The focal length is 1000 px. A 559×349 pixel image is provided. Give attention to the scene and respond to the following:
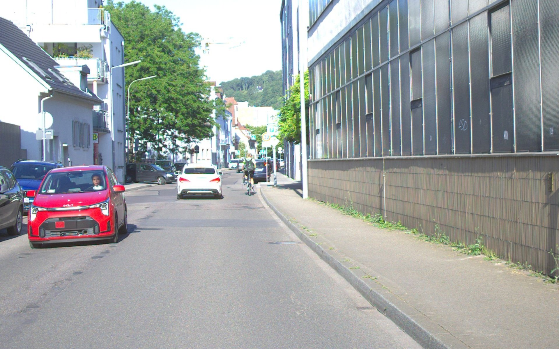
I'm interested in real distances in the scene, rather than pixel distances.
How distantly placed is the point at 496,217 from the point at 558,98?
2.47 meters

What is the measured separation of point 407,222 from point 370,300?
7782mm

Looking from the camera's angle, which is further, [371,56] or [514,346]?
[371,56]

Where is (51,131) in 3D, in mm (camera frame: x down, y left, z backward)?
(-1656, 9547, -42031)

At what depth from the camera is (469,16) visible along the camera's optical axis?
14.4 meters

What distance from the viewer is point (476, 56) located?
14.0 metres

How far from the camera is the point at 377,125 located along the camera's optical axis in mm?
22874

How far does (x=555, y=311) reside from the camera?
8880 mm

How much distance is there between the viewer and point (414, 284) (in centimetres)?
1124

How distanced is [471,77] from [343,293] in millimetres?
4474

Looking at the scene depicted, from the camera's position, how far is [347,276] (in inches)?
529

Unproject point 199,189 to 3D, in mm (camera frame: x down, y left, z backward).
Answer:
(719, 3001, -38338)

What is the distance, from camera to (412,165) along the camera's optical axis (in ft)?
59.6

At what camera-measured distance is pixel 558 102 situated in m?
10.9

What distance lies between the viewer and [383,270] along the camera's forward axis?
1273 centimetres

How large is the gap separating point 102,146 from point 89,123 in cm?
414

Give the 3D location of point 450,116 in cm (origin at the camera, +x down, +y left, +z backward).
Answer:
(-84, -268, -1548)

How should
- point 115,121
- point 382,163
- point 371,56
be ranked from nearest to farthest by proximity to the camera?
point 382,163
point 371,56
point 115,121

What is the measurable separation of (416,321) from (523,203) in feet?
11.7

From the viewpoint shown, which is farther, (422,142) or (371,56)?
(371,56)

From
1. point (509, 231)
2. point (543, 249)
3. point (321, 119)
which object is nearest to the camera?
point (543, 249)

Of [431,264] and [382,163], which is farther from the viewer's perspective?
[382,163]

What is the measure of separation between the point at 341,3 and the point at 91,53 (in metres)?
31.7
